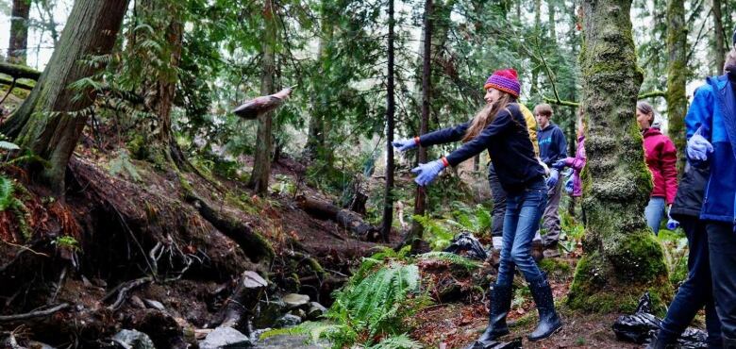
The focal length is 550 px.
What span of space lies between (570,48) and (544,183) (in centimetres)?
1530

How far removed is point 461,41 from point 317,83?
3.17 metres

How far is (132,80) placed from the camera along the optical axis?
6.12 metres

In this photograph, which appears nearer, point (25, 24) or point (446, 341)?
point (446, 341)

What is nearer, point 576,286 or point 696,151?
point 696,151

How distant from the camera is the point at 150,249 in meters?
7.67

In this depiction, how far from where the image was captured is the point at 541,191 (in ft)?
14.8

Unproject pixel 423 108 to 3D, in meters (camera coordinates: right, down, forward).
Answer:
(1.14, -1.35, 11.24)

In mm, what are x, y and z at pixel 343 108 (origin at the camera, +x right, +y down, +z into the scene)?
(-541, -1496, 12289)

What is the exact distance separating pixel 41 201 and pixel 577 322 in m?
5.65

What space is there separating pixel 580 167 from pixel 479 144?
10.0 feet

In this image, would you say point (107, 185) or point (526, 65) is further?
point (526, 65)

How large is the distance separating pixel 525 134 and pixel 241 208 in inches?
299

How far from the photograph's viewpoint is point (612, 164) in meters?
4.70

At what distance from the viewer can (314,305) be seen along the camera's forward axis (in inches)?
351

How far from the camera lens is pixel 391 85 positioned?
465 inches

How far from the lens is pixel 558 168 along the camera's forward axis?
6.88 meters

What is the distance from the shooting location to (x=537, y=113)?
7.43m

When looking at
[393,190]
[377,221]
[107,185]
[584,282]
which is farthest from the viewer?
[377,221]

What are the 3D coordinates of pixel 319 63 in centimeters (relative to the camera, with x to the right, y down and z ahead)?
(-110, -252, 1241)

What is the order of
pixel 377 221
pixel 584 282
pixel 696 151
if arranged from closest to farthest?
pixel 696 151 < pixel 584 282 < pixel 377 221

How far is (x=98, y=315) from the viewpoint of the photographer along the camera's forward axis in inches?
229

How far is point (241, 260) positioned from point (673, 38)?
9.67 meters
